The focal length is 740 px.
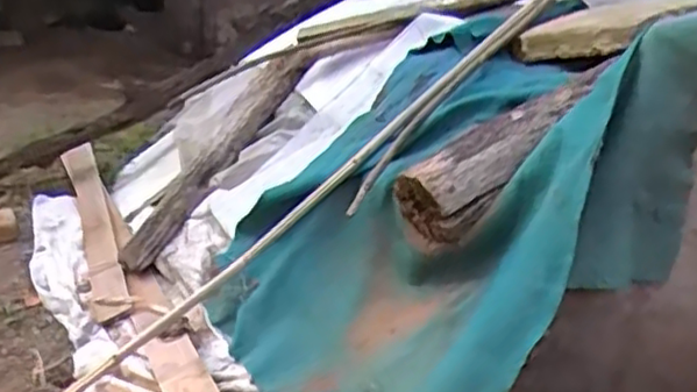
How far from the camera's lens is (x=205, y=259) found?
1514mm

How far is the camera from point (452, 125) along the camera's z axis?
1371 millimetres

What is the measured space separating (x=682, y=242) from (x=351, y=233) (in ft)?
1.77

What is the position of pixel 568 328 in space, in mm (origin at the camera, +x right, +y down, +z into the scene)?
(344, 208, 1168)

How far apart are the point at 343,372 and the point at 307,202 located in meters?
0.30

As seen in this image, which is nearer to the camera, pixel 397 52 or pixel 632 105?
pixel 632 105

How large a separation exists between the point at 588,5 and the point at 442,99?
36.8 cm

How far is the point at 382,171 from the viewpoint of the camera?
4.256ft

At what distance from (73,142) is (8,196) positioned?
226 mm

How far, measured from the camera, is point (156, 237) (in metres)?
1.61

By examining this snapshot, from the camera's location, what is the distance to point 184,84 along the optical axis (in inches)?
81.22

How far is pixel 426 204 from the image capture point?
114.0 cm

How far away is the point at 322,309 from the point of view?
53.07 inches

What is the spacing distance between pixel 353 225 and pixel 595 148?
0.46 m

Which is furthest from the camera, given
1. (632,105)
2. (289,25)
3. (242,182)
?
(289,25)

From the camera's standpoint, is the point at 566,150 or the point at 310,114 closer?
the point at 566,150

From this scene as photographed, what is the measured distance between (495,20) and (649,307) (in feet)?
2.24

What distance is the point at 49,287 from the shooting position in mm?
1636

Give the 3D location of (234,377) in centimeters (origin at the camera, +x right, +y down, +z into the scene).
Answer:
(-19.9, 31.7, 130.0)

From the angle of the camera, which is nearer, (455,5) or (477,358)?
(477,358)

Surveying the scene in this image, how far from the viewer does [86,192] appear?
1.96 metres

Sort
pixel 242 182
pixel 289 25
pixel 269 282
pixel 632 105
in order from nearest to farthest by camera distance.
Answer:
pixel 632 105, pixel 269 282, pixel 242 182, pixel 289 25

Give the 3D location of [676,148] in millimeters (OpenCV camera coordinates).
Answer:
(479, -70, 1092)
